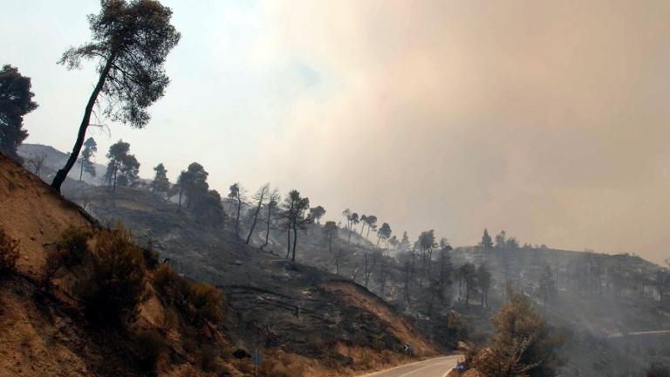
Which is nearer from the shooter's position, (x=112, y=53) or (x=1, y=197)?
(x=1, y=197)

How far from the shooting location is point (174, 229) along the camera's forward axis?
70.0 meters

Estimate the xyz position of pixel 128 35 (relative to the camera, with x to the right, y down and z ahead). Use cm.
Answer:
(-1234, -916, 2208)

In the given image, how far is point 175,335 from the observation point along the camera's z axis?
58.0 feet

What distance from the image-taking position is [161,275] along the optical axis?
20.9 m

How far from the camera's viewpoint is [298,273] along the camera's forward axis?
57188 millimetres

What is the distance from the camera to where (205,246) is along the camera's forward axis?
6525 centimetres

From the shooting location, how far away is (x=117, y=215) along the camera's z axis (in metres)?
70.0

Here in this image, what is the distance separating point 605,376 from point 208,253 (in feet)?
237

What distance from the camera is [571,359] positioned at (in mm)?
71250

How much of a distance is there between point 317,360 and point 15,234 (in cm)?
2488

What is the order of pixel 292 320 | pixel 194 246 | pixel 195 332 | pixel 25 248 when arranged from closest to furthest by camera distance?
1. pixel 25 248
2. pixel 195 332
3. pixel 292 320
4. pixel 194 246

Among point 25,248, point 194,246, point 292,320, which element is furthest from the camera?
point 194,246

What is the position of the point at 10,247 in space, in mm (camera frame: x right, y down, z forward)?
(-9959, 1809, 11344)

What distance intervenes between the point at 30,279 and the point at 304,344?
87.2ft

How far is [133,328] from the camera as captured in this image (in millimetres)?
14586

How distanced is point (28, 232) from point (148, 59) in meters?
12.9

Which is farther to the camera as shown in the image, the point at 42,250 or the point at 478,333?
the point at 478,333

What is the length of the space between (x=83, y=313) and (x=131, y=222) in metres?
62.3

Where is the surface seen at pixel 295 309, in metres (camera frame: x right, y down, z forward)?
(-4.58, 13.94, 42.59)

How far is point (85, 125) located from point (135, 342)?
44.5ft

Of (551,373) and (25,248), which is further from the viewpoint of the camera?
(551,373)

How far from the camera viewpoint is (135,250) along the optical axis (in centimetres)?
1481
